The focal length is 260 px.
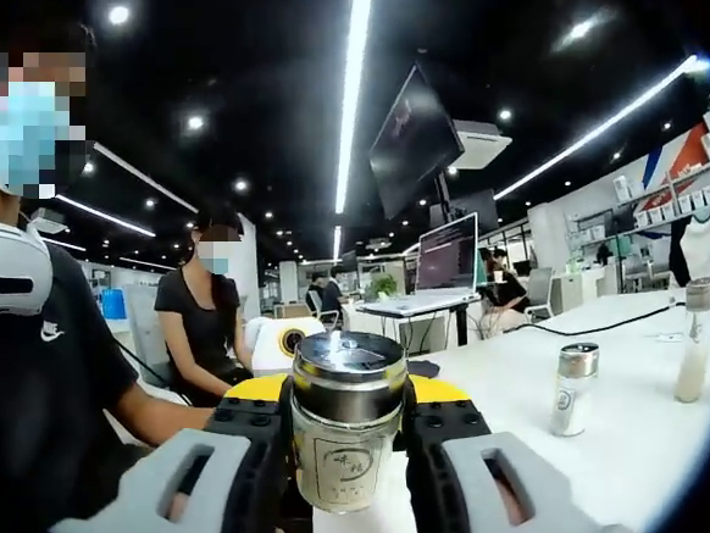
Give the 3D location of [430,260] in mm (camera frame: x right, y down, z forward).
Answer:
(274, -22, 916)

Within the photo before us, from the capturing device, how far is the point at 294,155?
3436 mm

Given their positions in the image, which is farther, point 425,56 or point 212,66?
point 425,56

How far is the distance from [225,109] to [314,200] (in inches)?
110.50

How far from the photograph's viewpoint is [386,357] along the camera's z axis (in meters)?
0.097

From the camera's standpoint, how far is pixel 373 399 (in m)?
0.087

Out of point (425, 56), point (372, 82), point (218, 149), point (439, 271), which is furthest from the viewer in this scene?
point (218, 149)

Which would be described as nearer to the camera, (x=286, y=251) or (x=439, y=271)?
(x=439, y=271)

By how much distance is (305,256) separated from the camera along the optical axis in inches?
250.56

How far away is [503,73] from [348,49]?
6.187 feet

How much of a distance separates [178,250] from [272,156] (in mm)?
4163

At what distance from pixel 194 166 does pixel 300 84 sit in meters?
2.192

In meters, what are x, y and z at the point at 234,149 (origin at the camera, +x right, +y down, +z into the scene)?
(-1.662, -1.627, 3.034)

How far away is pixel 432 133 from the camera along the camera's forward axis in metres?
0.650

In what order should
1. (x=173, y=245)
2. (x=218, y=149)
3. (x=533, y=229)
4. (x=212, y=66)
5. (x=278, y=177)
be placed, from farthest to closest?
1. (x=173, y=245)
2. (x=533, y=229)
3. (x=278, y=177)
4. (x=218, y=149)
5. (x=212, y=66)

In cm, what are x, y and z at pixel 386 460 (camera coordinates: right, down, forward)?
(1.6, 9.3, 9.7)

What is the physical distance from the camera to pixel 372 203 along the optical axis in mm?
5337

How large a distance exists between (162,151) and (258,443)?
4041 mm

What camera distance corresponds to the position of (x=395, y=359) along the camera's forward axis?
9.6cm

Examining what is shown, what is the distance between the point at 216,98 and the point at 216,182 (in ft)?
6.380

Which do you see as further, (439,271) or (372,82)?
(372,82)

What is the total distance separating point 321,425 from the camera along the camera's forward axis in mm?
89

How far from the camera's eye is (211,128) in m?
2.505
